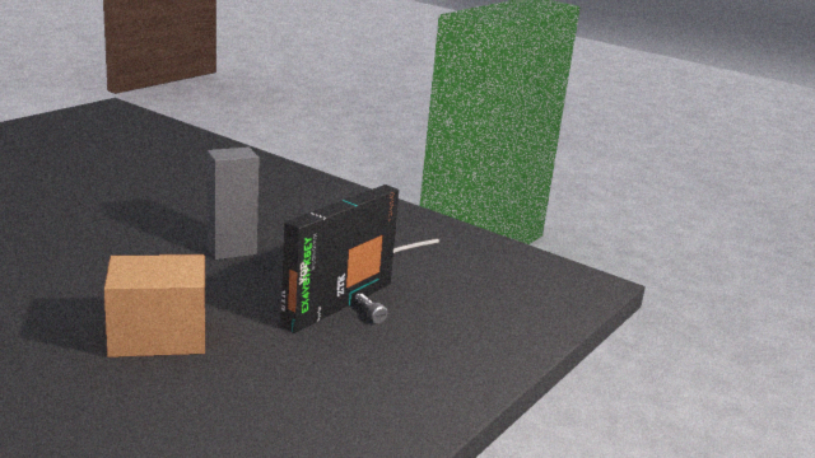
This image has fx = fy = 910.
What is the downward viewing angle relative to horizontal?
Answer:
24°
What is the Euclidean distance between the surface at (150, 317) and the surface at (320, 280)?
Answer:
0.162 m
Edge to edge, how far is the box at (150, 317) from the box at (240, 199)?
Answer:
0.126 m
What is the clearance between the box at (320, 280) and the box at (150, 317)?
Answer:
0.071 m
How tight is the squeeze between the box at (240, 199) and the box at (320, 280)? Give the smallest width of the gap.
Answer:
0.128 m
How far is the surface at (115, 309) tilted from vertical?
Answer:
0°
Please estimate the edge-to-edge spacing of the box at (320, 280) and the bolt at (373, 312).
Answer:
0.004 m
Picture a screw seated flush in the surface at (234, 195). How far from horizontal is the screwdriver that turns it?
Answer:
0°
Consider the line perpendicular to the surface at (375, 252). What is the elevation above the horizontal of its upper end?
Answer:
0°
